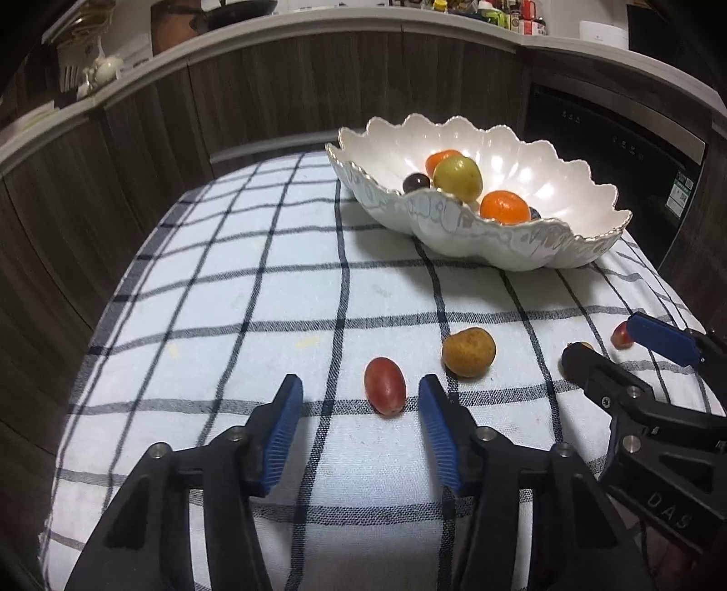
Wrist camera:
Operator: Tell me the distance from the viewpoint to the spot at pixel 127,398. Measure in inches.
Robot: 4.9
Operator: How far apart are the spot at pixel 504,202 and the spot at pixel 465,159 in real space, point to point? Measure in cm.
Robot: 6.2
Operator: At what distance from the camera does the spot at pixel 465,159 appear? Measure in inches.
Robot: 8.5
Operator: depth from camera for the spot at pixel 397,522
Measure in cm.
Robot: 9.1
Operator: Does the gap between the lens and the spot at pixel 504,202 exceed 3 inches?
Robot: yes
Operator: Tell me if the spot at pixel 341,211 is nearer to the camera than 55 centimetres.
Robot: yes
